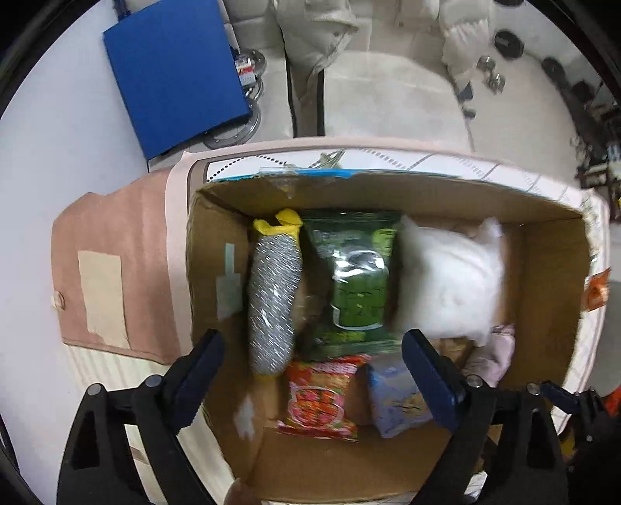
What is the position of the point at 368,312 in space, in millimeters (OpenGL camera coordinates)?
(42, -36, -172)

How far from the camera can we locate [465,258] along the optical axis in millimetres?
162

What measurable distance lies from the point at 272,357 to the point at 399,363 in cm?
11.5

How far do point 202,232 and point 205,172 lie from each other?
0.13 metres

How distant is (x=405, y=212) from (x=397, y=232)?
0.060ft

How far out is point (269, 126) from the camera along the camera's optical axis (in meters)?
0.51

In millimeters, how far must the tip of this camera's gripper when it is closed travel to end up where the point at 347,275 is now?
54

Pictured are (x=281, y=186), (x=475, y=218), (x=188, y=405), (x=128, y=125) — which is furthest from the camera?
(x=128, y=125)

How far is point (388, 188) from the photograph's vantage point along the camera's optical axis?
13.0cm

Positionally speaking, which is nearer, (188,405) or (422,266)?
(188,405)

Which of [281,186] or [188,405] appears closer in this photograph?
[188,405]

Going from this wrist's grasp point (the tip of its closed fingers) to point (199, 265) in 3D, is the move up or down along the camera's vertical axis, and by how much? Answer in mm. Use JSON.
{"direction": "up", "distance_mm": 34}

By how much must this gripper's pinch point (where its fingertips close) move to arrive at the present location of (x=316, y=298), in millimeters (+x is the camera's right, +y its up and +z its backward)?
(5, 3, -89)

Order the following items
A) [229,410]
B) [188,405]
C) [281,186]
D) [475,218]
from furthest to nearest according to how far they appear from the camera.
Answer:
1. [475,218]
2. [229,410]
3. [281,186]
4. [188,405]

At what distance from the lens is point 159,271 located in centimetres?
22.8

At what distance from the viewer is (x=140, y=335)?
23.5 cm

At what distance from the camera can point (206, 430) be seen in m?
0.24

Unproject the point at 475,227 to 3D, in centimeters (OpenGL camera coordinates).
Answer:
(17.0, 3.8, -20.4)

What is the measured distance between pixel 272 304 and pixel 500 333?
24.6cm

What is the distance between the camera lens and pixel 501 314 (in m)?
0.22

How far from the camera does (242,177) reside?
0.11 m

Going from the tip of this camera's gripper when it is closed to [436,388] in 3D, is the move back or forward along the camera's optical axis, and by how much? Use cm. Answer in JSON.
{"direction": "back", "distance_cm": 5.7}

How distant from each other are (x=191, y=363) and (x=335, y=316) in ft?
0.37

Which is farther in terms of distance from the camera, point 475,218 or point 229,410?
point 475,218

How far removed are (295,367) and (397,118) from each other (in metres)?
0.60

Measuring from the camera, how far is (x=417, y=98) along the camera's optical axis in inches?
19.41

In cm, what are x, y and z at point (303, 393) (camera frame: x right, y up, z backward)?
(-0.7, -11.5, -18.9)
